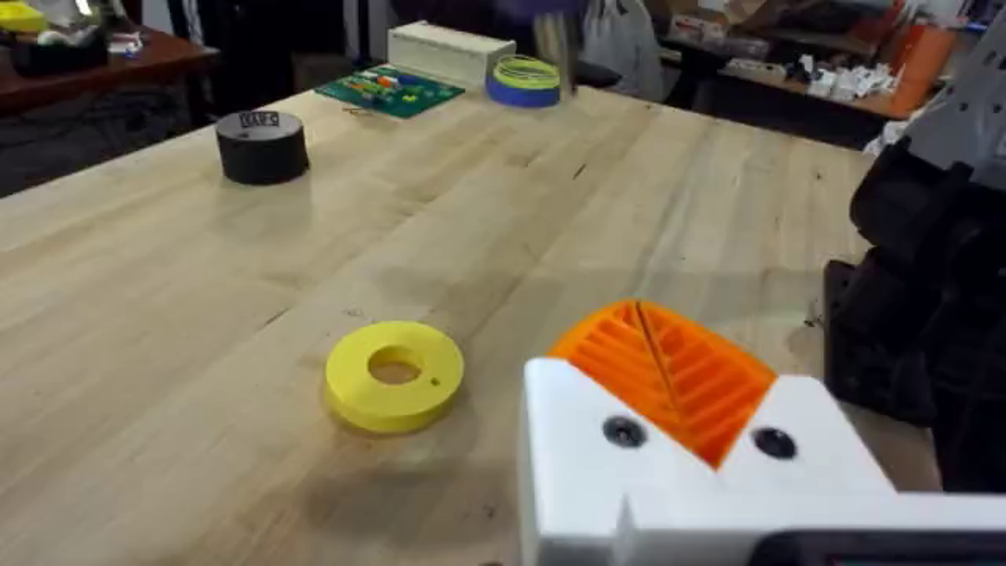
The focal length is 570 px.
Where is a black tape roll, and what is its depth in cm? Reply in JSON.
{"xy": [263, 145], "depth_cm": 55.7}
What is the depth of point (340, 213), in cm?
54.9
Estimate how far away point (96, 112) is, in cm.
270.5
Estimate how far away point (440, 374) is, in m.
0.367
